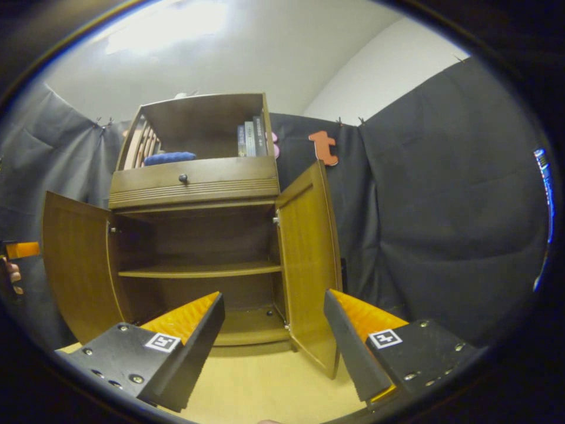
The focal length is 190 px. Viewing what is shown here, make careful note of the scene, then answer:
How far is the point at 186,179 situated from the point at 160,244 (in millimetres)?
509

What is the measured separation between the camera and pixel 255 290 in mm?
856

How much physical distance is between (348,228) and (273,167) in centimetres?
66.4

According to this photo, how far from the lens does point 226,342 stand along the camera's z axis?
0.495m

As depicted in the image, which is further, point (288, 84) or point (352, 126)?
point (288, 84)

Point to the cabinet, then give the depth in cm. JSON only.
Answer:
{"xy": [195, 182], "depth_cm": 49.2}

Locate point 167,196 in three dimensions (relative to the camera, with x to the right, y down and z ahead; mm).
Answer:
(-322, -52, 459)

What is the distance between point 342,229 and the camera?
3.331 feet

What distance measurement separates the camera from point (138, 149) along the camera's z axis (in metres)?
0.578

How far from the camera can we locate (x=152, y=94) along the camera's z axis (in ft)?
4.345

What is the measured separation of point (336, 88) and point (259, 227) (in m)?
2.040

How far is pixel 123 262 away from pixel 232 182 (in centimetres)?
48.1

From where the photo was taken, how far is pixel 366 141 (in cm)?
122.8

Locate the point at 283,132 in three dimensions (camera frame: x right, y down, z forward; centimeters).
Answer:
(1.1, -55.9, 107.4)

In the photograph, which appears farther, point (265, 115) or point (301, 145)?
point (301, 145)

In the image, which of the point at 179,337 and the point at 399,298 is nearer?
the point at 179,337

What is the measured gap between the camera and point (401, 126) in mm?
949

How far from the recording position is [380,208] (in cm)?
111.0
